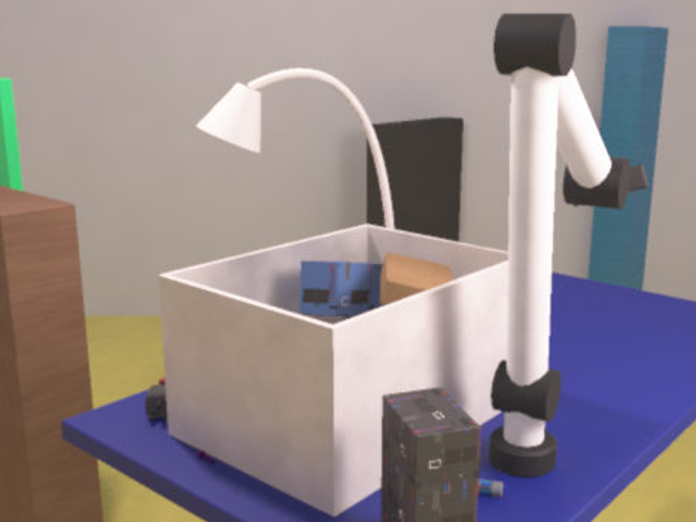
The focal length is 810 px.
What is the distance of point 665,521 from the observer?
2.340 m

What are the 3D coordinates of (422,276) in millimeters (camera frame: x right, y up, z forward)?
(102, -21, 1112)

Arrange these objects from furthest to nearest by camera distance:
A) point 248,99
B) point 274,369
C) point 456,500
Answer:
point 248,99, point 274,369, point 456,500

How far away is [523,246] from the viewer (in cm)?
89.6

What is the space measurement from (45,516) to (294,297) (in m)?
1.178

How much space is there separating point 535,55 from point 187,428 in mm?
632

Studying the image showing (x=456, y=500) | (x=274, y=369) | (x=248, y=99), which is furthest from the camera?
(x=248, y=99)

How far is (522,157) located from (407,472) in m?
0.351

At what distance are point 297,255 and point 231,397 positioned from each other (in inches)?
11.28

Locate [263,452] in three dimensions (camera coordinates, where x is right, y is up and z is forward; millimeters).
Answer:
(-100, -226, 964)

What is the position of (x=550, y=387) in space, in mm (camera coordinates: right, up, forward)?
(239, -149, 948)

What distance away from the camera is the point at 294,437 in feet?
3.018

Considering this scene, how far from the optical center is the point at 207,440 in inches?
40.78

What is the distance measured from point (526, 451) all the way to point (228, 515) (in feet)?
1.166

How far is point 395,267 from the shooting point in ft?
3.686

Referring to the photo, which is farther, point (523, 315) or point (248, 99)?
point (248, 99)

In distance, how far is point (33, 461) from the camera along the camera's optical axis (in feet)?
6.448

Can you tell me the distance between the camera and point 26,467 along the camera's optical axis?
77.64 inches

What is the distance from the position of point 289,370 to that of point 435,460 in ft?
0.742

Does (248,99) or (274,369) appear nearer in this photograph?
(274,369)

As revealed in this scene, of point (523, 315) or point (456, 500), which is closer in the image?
point (456, 500)

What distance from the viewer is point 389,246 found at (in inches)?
50.73

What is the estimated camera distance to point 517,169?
872 mm
